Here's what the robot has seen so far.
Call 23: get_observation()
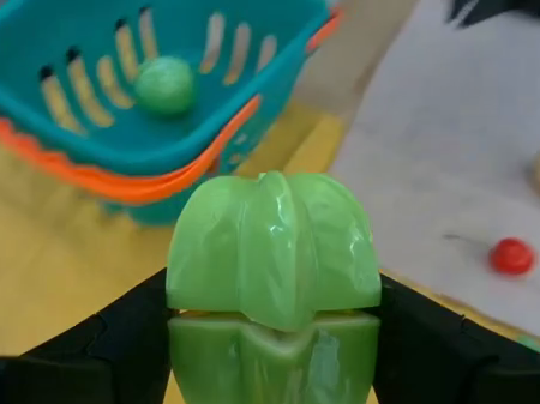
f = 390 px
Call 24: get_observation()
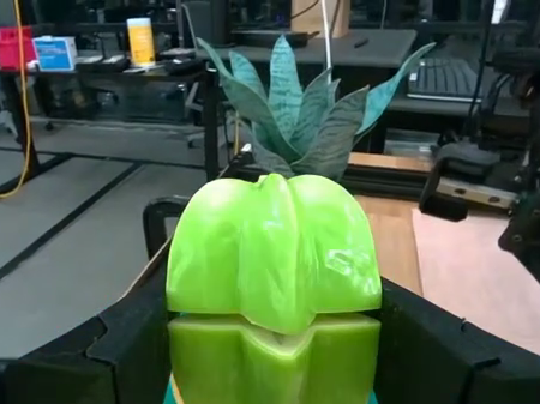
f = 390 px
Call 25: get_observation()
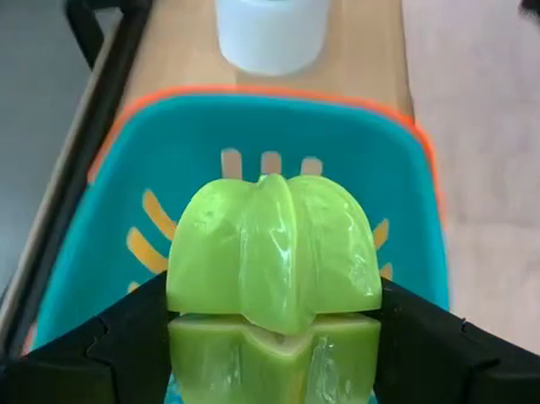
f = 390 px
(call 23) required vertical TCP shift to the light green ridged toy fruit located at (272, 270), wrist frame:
0.017 m up
